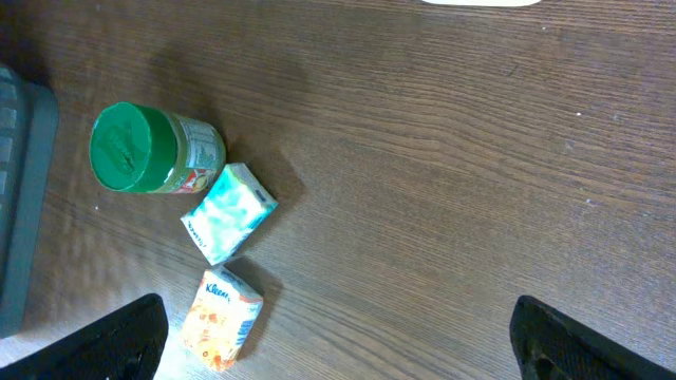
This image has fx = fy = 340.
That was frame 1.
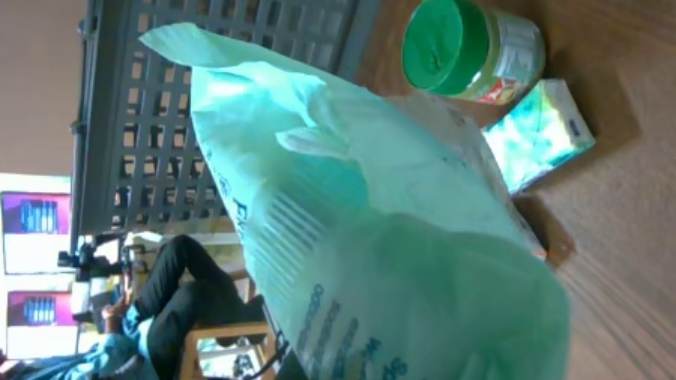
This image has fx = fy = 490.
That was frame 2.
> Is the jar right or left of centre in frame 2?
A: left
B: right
B
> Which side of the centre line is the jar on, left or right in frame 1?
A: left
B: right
A
